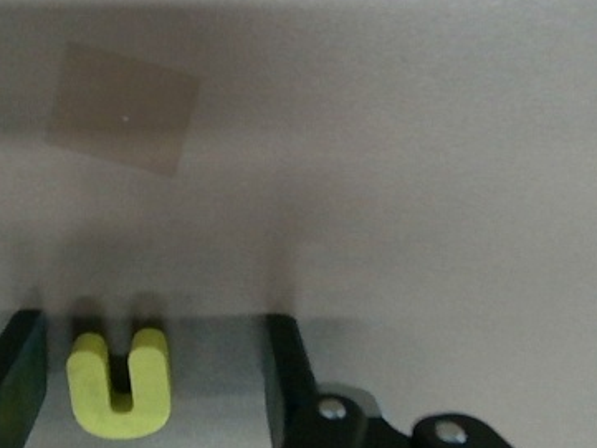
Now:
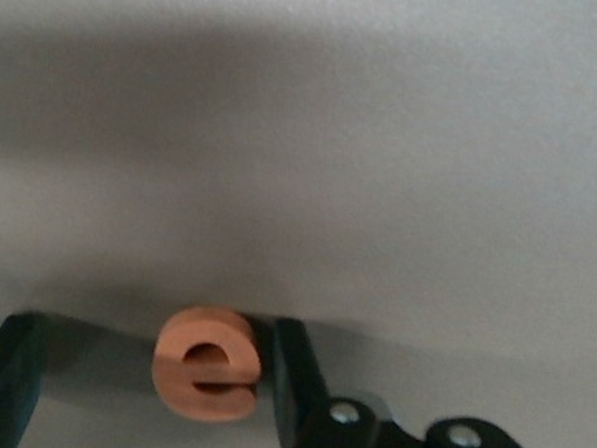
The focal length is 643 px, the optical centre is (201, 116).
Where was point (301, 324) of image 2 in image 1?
on the gripper
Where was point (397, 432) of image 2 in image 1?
on the gripper
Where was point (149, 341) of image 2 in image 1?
out of view
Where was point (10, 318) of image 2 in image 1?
on the gripper
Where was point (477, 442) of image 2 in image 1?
on the gripper
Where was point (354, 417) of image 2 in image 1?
on the gripper
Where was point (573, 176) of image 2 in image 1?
out of view
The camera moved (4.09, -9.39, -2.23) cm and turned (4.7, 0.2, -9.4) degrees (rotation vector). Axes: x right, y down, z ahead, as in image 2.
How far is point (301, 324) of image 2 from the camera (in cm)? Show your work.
Match in image 1: it moves with the camera, so can't triangulate
Estimated depth ≈ 14.9 cm
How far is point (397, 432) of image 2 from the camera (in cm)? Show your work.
Match in image 1: it moves with the camera, so can't triangulate
Estimated depth ≈ 11.5 cm
